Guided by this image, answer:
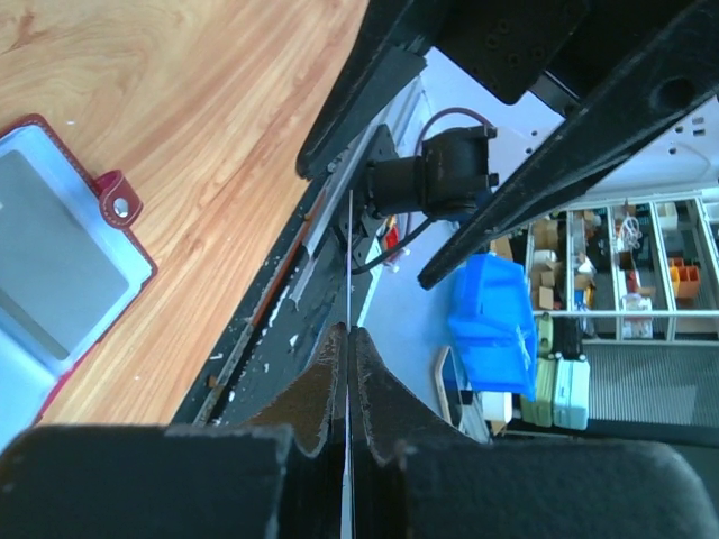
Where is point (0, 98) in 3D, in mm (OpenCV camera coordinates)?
(-164, -78, 217)

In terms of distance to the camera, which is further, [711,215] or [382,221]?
[711,215]

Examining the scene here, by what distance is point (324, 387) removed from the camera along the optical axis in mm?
92

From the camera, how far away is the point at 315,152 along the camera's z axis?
14.5cm

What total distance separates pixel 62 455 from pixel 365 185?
1.719 ft

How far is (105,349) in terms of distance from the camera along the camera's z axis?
0.257 m

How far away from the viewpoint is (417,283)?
70.0 cm

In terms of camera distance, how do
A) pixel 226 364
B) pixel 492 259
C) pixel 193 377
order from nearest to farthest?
pixel 193 377
pixel 226 364
pixel 492 259

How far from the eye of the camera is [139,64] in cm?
28.8

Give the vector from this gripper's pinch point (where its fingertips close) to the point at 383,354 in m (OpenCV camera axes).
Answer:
(0.032, 0.082, 0.432)

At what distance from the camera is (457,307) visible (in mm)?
833

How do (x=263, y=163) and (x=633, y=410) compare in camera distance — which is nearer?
(x=263, y=163)

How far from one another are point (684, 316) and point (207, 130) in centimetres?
492.7

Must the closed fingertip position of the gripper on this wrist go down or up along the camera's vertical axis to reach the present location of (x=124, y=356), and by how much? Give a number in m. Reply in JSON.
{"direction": "down", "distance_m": 0.030}

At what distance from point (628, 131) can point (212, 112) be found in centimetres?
29.1

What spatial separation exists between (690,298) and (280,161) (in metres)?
5.121

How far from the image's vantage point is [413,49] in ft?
0.489

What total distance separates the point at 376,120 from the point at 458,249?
0.484m

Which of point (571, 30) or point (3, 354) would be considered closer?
point (571, 30)

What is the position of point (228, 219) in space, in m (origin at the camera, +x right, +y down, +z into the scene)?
(-0.095, -0.036, 0.352)

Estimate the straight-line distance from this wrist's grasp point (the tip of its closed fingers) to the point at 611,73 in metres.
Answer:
0.098

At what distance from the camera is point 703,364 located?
4096 millimetres

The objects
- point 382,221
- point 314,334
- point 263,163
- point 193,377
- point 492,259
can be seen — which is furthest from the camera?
point 492,259

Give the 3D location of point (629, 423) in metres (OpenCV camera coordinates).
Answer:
(2.211, 1.266, 3.964)

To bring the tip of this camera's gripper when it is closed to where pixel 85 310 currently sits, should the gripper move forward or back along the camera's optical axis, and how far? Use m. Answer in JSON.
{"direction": "forward", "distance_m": 0.089}

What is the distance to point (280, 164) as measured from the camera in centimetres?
41.4

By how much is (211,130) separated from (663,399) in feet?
15.327
